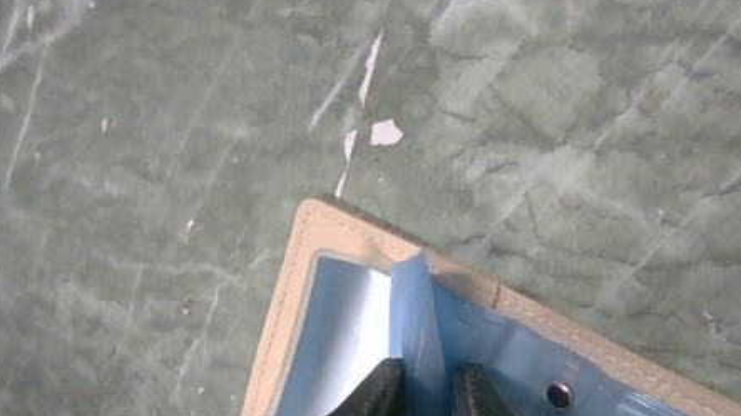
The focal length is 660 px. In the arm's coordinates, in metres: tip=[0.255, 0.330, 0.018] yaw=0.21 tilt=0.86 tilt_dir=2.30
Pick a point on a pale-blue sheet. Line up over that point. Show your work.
Pale-blue sheet: pixel (415, 319)
Going straight down, the gripper lands at: (447, 368)
Gap right in the picture ≈ -0.010 m
Gap up in the picture ≈ 0.010 m
Picture right, in the arm's axes = (cos(yaw), sin(yaw)) = (cos(0.21), sin(0.21)) = (0.978, 0.208)
Picture up, in the arm's axes = (-sin(yaw), cos(yaw)) = (-0.208, 0.978)
Move = gap right × picture right + gap up × picture up = -0.010 × (0.978, 0.208) + 0.010 × (-0.208, 0.978) = (-0.012, 0.008) m
New position = tip + move = (0.255, 0.330) + (-0.012, 0.008) = (0.243, 0.338) m
Distance to move = √((-0.012)² + 0.008²) = 0.014 m
Lined up before moving (within 0.02 m)? 0.014 < 0.02, so yes
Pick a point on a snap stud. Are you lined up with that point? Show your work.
Snap stud: pixel (557, 395)
Going straight down, the gripper lands at: (447, 368)
Gap right in the picture ≈ 0.024 m
Gap up in the picture ≈ -0.004 m
Picture right, in the arm's axes = (cos(yaw), sin(yaw)) = (cos(0.21), sin(0.21)) = (0.978, 0.208)
Picture up, in the arm's axes = (-sin(yaw), cos(yaw)) = (-0.208, 0.978)
Move = gap right × picture right + gap up × picture up = 0.024 × (0.978, 0.208) + (-0.004) × (-0.208, 0.978) = (0.024, 0.001) m
New position = tip + move = (0.255, 0.330) + (0.024, 0.001) = (0.279, 0.331) m
Distance to move = √(0.024² + 0.001²) = 0.024 m
Lined up (within 0.02 m)? 0.024 ≥ 0.02, so no
